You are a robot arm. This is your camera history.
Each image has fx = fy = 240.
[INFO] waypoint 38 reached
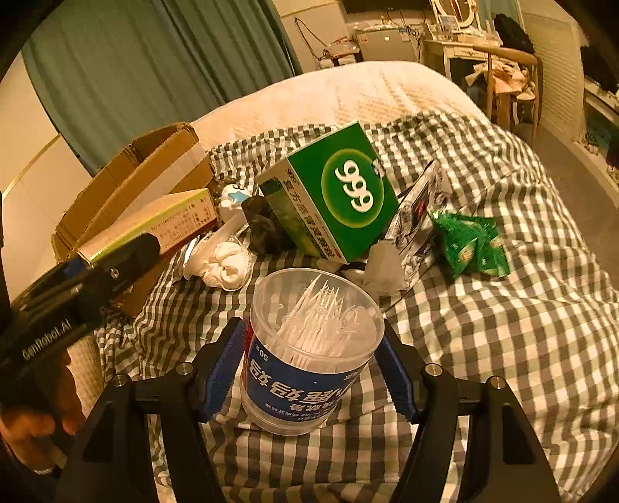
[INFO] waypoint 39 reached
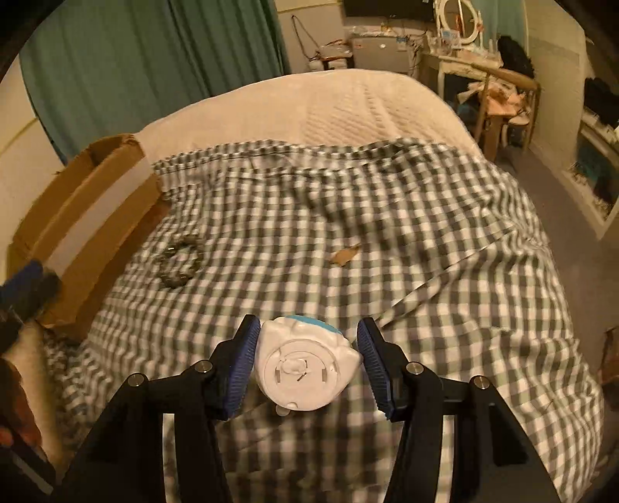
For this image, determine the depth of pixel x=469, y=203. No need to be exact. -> 8in
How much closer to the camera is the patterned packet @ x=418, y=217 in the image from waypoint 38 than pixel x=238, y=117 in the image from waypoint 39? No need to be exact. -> 7in
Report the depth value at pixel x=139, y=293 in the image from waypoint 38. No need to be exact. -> 11in
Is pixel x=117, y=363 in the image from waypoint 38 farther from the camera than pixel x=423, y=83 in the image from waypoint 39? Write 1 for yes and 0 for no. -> 0
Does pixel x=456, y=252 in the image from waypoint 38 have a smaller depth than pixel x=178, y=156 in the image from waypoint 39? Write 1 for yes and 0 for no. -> 1
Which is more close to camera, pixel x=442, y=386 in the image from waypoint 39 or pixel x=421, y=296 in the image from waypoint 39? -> pixel x=442, y=386 in the image from waypoint 39
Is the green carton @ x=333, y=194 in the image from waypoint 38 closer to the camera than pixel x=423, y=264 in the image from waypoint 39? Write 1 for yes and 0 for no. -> 1
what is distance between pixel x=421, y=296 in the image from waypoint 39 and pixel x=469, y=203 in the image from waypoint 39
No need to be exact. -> 5in
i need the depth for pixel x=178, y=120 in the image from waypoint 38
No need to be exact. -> 57in
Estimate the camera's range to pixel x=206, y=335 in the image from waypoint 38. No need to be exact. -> 9in
